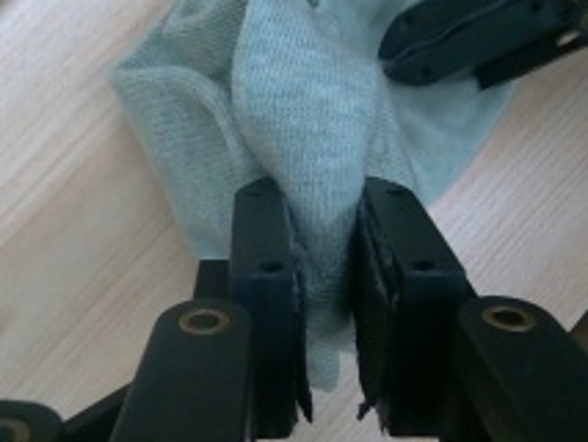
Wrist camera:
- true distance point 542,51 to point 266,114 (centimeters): 7
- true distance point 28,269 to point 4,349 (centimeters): 2
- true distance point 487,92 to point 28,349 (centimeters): 14
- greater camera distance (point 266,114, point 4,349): point 4,349
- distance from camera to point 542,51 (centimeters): 13
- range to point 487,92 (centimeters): 16
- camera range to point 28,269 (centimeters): 15
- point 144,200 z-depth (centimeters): 15
